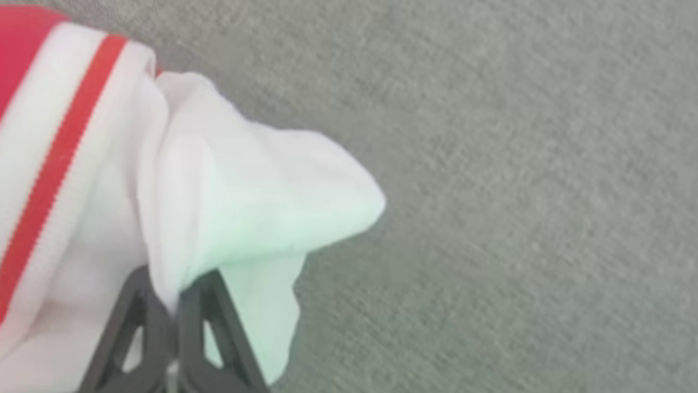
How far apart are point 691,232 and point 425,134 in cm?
8.5

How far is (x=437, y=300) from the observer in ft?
0.622

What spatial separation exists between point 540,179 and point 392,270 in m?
0.054

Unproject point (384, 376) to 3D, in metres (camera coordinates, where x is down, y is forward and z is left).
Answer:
(0.045, 0.179, -0.008)

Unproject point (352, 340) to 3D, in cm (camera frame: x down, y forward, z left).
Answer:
(3.6, 17.8, 0.0)

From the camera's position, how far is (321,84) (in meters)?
0.194

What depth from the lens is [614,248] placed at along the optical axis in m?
0.215

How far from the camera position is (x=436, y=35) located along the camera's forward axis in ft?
0.700

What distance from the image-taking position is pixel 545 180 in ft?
0.699

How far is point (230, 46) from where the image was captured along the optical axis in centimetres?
18.6

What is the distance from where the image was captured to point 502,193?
0.206 metres

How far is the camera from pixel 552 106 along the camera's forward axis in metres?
0.222

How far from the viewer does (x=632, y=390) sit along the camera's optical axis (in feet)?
0.673

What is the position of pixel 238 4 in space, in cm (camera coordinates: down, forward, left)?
(-5.5, 19.1, 3.0)
